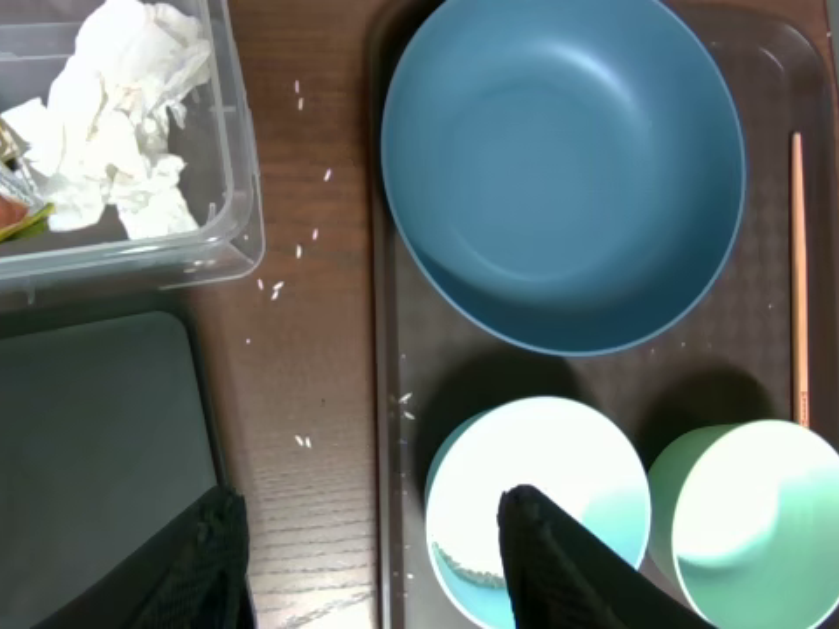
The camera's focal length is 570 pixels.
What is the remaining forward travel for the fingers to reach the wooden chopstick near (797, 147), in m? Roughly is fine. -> 0.31 m
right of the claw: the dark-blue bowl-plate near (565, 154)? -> yes
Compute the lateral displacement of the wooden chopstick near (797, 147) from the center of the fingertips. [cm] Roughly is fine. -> right: 28 cm
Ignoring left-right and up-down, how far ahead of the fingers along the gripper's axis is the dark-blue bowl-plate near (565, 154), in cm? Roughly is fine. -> 27 cm
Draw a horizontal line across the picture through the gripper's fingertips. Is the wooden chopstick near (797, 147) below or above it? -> above
